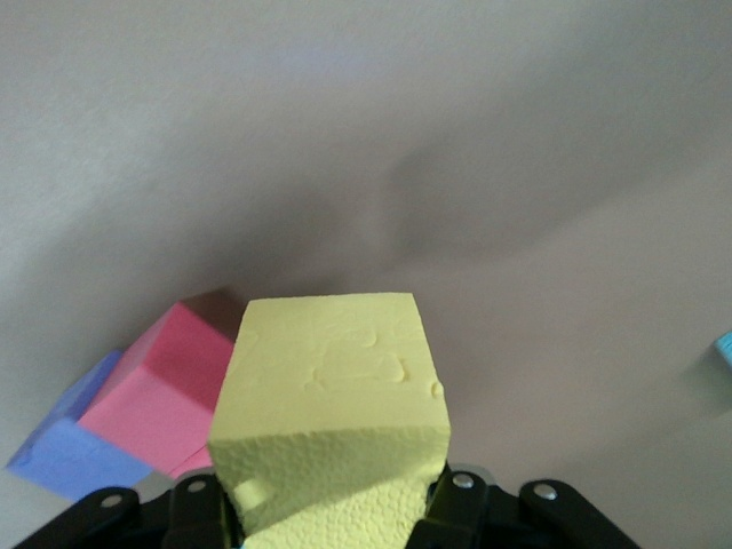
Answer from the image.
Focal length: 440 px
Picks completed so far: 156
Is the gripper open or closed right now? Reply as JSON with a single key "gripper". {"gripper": "open"}
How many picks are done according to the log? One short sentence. The log shows 156 picks completed so far.
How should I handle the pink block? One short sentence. Approach it carefully and grip gently, since it's right up against its neighbours and could knock them.
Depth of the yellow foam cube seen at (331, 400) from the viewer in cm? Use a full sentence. The image puts the yellow foam cube seen at (331, 400) at a depth of 11.5 centimetres.
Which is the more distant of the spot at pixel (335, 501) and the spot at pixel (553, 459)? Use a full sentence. Between the spot at pixel (335, 501) and the spot at pixel (553, 459), the one lying at greater depth is the spot at pixel (553, 459).
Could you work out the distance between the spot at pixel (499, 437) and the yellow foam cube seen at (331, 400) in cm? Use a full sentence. As the crow flies, the spot at pixel (499, 437) to the yellow foam cube seen at (331, 400) is 26.6 centimetres.
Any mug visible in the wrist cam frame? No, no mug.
